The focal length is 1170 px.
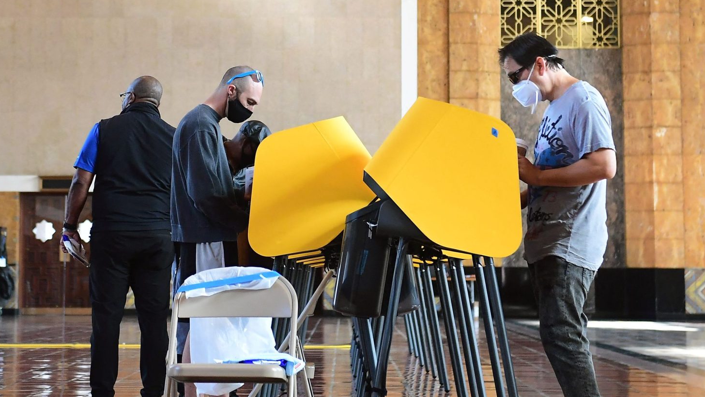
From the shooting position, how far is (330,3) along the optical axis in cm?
2214

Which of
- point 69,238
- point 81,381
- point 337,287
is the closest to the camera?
point 337,287

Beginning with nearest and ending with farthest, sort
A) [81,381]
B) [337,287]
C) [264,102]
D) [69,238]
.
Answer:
[337,287], [69,238], [81,381], [264,102]

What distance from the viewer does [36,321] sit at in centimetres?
1875

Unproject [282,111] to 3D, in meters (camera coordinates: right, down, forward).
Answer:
(-1.32, -1.63, 22.00)

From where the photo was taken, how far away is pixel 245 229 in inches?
202

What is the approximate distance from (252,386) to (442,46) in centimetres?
1719

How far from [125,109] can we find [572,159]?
7.79ft

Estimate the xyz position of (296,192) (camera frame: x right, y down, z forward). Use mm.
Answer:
(-227, -25, 4730)

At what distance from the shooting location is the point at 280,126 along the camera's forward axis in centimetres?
2239

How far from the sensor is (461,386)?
235 inches

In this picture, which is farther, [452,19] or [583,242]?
[452,19]

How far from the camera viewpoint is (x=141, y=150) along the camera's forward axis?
5.64m

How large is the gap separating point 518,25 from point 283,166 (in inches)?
741

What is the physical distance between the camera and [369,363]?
4.69 meters

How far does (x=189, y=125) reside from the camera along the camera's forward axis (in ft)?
16.4

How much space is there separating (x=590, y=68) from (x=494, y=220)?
63.5ft

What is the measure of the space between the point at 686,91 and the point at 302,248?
19.2m

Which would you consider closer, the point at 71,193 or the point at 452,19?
the point at 71,193

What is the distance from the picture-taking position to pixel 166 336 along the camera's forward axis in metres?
5.70

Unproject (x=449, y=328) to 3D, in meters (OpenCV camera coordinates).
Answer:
(0.41, 0.56, 5.14)

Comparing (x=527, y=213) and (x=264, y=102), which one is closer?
(x=527, y=213)

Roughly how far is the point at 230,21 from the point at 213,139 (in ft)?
57.3
